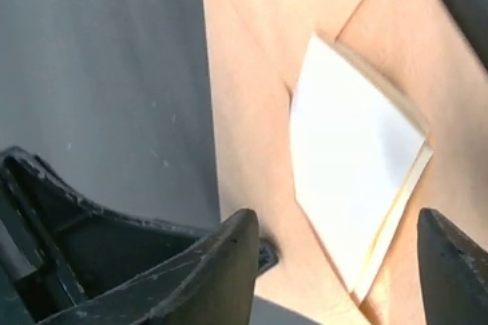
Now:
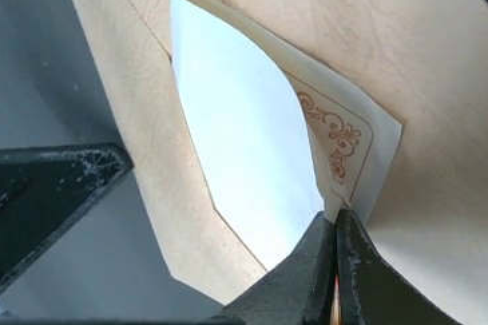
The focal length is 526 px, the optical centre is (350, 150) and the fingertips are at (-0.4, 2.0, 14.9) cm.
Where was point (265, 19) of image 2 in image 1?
[360, 51]
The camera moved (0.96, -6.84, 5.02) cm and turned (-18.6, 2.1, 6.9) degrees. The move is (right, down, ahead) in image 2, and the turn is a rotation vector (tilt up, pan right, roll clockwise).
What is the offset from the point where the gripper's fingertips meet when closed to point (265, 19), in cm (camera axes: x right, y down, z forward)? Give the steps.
Match in image 1: (360, 51)
Lens distortion: small
Corrected for the turn = (360, 51) rotated by (18.6, -2.1, -6.9) degrees = (316, -144)
Disparity in y = -144 − 19 = -163 px
Pixels from centre = -144 − 150 = -294 px
Depth = (focal length × move down − pixels from centre × move ahead) / disparity = (526 × (-6.84) − (-294) × 5.02) / (-163) = (-3597.84 − (-1475.88)) / (-163) = -2121.96 / (-163) = 13.0 cm
Right of the camera = (x − centre x) × depth / focal length = (265 − 350) × 13.0 / 526 = -2.1 cm
Down from the camera = (y − centre y) × depth / focal length = (19 − 150) × 13.0 / 526 = -3.2 cm
From the fingertips = (right, down, depth) − fingertips = (-2.1, -3.2, 13.0) − (-0.4, 2.0, 14.9) = (-1.7, -5.2, -1.9) cm
Between the fingers? no
